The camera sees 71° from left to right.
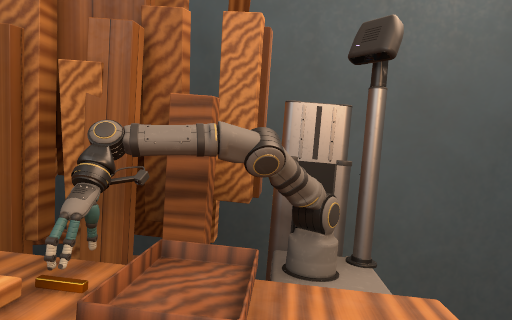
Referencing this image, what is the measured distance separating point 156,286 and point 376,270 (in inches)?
74.45

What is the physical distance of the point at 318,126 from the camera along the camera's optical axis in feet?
3.61

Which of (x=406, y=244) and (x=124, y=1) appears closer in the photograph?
(x=124, y=1)

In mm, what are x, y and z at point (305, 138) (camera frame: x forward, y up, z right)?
(1107, 66, 153)

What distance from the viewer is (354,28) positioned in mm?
2142

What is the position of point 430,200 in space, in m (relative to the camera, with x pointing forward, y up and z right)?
(2.141, -0.242, 1.042)

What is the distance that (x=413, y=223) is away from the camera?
7.062 ft

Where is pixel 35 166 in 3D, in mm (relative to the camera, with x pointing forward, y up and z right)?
(1022, -19, -629)

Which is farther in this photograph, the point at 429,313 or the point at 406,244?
the point at 406,244

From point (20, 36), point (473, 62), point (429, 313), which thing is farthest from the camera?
point (473, 62)

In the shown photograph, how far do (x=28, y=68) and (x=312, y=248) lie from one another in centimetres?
90.7

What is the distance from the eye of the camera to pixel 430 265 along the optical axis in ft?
7.06

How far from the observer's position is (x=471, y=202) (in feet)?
6.97

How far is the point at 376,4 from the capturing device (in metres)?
2.13

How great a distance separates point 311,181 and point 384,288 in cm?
31.6

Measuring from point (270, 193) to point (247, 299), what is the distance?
1.74 m

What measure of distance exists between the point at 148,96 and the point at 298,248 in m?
0.61

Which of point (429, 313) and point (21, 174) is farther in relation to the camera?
point (21, 174)

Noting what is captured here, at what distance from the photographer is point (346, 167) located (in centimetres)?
110.0

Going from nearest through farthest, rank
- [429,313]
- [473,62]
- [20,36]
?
[429,313] < [20,36] < [473,62]

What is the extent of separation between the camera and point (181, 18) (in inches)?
38.95

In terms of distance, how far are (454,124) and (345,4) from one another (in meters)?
0.96

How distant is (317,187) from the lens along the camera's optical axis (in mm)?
855
